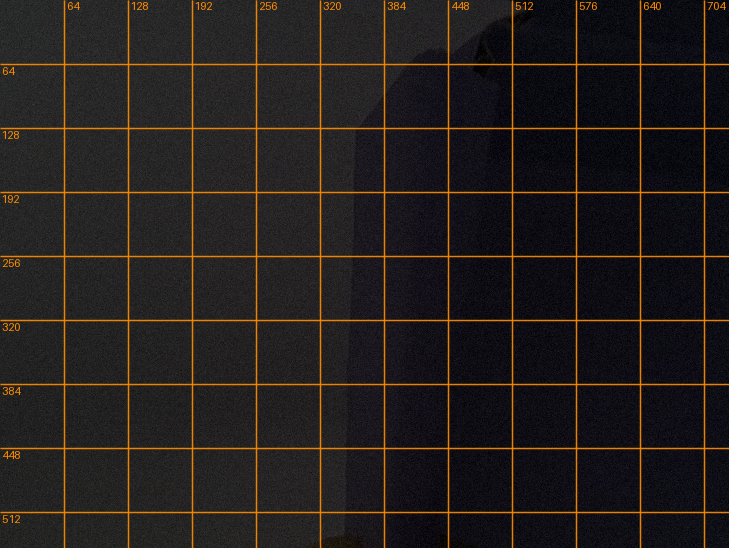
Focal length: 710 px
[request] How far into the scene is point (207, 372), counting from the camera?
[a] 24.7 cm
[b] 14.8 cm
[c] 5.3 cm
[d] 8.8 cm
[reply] a
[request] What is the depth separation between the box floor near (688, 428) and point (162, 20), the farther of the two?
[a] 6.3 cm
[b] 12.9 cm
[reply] b
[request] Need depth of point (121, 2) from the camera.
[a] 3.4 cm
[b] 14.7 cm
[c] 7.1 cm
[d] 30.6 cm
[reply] d
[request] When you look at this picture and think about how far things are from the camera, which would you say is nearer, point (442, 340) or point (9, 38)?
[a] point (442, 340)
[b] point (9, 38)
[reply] a
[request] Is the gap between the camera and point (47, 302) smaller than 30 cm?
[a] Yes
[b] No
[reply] a
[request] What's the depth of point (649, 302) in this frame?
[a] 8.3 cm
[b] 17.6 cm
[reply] b
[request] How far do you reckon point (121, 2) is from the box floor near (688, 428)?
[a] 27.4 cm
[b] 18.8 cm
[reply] a
